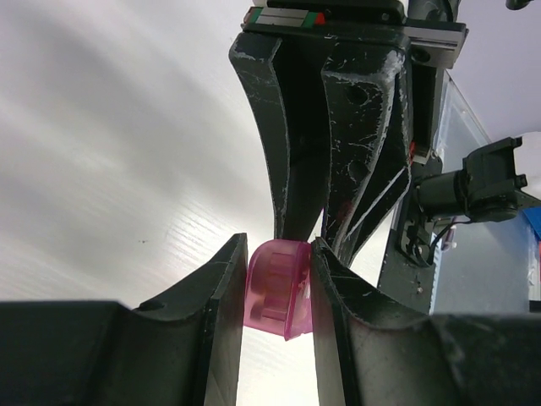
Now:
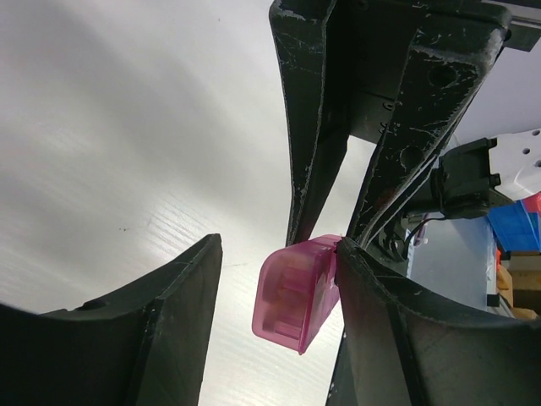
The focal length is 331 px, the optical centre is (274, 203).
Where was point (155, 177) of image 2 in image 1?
[172, 191]
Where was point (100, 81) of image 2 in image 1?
[119, 106]
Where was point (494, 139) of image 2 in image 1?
[519, 139]
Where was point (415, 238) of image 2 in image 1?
[443, 242]
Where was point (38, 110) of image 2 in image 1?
[65, 137]
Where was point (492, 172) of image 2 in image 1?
[517, 172]
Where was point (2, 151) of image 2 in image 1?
[35, 175]
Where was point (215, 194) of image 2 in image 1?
[229, 205]
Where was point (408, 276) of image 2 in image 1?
[434, 281]
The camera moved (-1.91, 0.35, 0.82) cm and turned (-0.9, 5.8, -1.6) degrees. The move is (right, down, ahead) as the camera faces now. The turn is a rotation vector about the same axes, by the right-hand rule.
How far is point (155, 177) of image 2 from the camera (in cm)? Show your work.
In image 1: (172, 191)
Lens distortion: small
With the camera's turn undone = (172, 191) rotated by (0.9, -5.8, 1.6) degrees = (134, 182)
Disparity in x = 134 - 155 = -21 px
Pixels from centre = 134 - 274 = -140 px
Depth = (focal length * move right - pixels from centre * move ahead) / disparity = (331 * (-1.91) - (-140) * 0.82) / (-21) = (-632.21 - (-114.8)) / (-21) = -517.41 / (-21) = 24.6 cm
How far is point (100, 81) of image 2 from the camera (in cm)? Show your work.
In image 1: (119, 106)
Lens distortion: small
With the camera's turn undone = (119, 106) rotated by (0.9, -5.8, 1.6) degrees = (78, 90)
Disparity in x = 78 - 100 = -22 px
Pixels from centre = 78 - 274 = -196 px
Depth = (focal length * move right - pixels from centre * move ahead) / disparity = (331 * (-1.91) - (-196) * 0.82) / (-22) = (-632.21 - (-160.72)) / (-22) = -471.49 / (-22) = 21.4 cm
